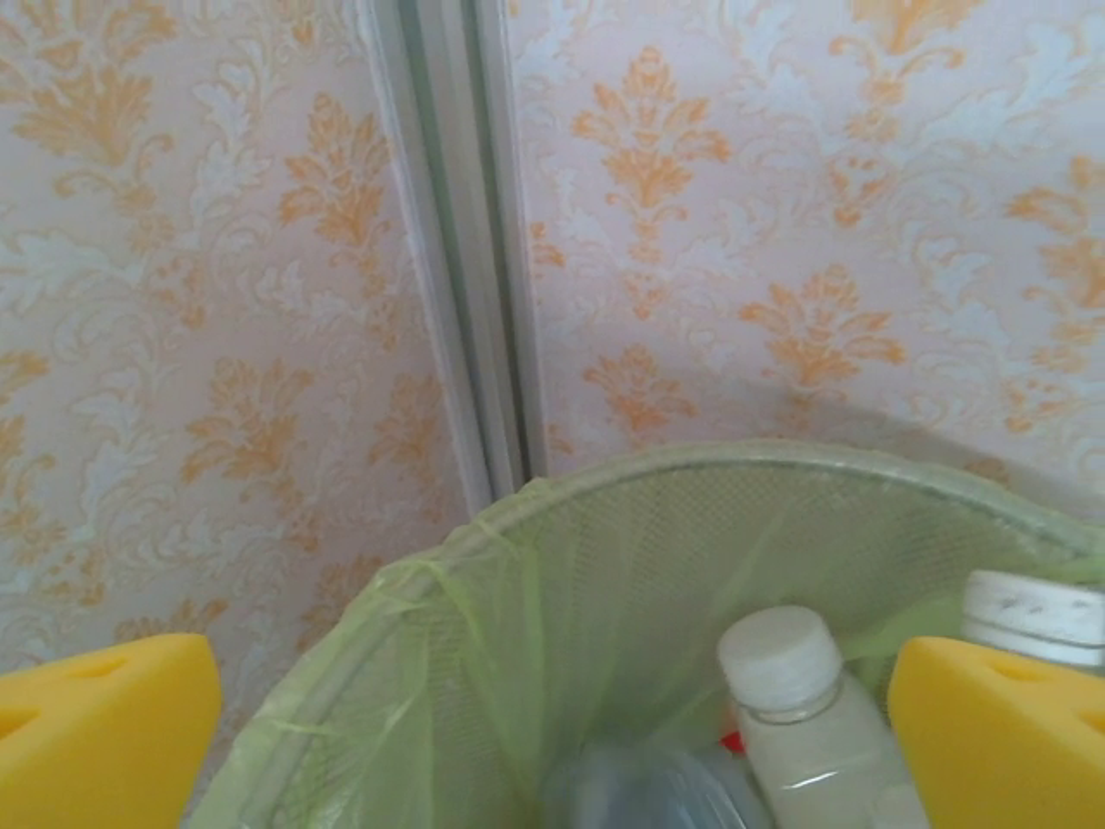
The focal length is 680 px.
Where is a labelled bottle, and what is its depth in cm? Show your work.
Location: (819, 741)
Edges: (746, 749), (867, 693)
Size in the image = √((867 − 746)² + (749 − 693)²) = 133 px
Actual size ≈ 4.7 cm
Distance from the camera = focal length × actual size / size in the image = 680 × 4.7 / 133 = 24.0 cm
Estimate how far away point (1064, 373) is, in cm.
21.2
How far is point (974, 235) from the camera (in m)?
0.201
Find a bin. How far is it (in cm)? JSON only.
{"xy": [561, 626], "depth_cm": 23.8}
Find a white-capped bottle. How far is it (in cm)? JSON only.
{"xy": [1019, 613], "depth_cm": 17.7}
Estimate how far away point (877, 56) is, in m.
0.186
